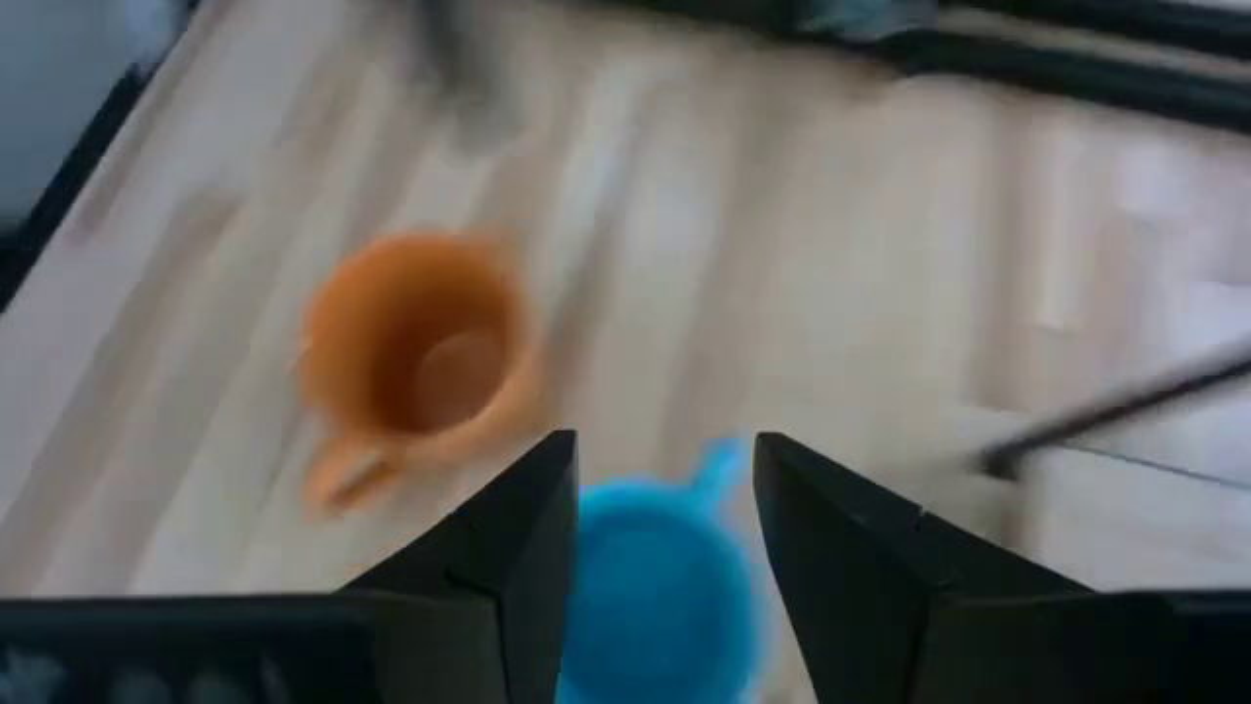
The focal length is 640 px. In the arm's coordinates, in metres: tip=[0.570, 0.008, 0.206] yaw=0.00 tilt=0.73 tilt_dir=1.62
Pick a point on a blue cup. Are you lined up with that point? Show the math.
Blue cup: pixel (657, 585)
Spot straight below the gripper: (663, 549)
Gap right in the picture ≈ -0.003 m
Gap up in the picture ≈ -0.017 m
Picture right, in the arm's axes = (cos(yaw), sin(yaw)) = (cos(0.00), sin(0.00)) = (1.000, 0.000)
Picture up, in the arm's axes = (-sin(yaw), cos(yaw)) = (0.000, 1.000)
Move = gap right × picture right + gap up × picture up = -0.003 × (1.000, 0.000) + (-0.017) × (0.000, 1.000) = (-0.003, -0.017) m
Goal = tip + move = (0.570, 0.008) + (-0.003, -0.017) = (0.567, -0.009) m
Distance to move = √((-0.003)² + (-0.017)²) = 0.017 m
Lined up (within 0.02 m)? 0.017 < 0.02, so yes
